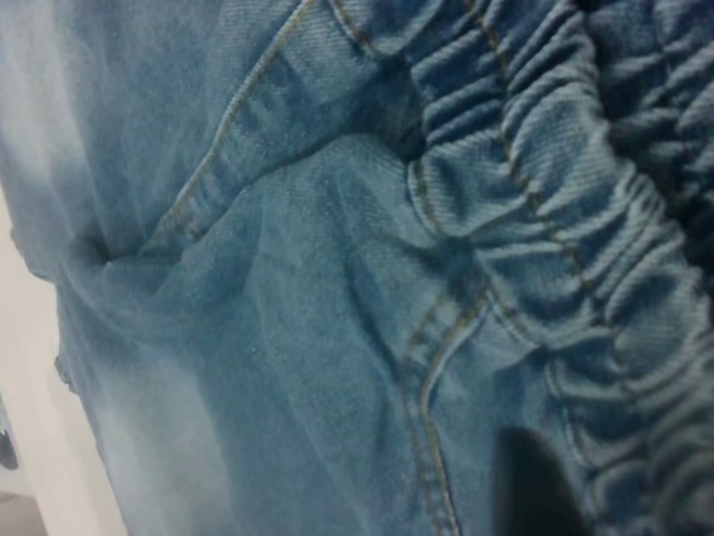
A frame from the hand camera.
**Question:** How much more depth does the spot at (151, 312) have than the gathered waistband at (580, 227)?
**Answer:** I'd say 0.168 m.

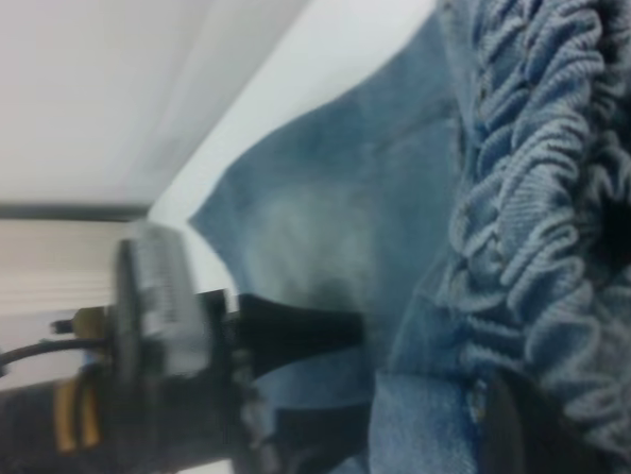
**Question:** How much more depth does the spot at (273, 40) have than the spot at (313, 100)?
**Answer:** I'd say 0.122 m.

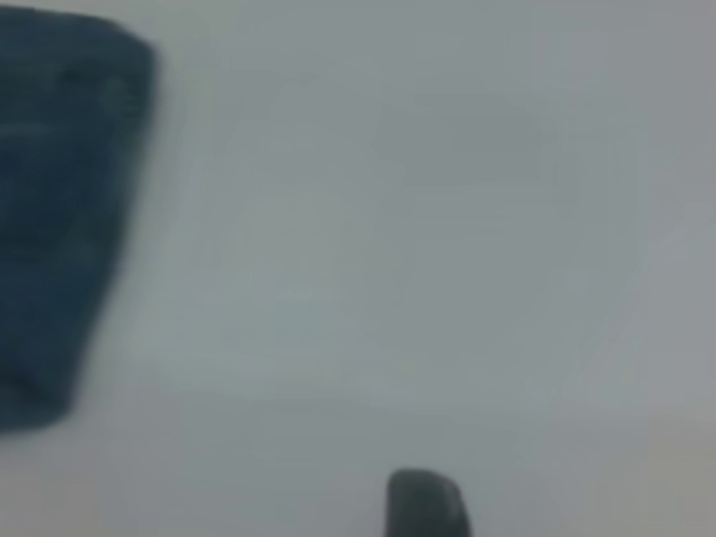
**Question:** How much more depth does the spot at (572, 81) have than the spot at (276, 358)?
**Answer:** I'd say 0.140 m.

